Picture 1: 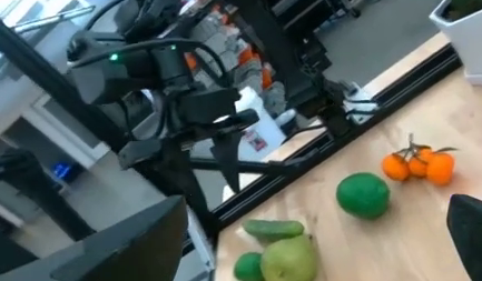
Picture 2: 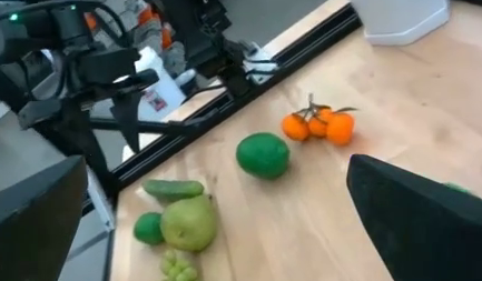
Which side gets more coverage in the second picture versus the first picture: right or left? Right
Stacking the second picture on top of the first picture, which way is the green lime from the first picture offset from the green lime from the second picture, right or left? Right
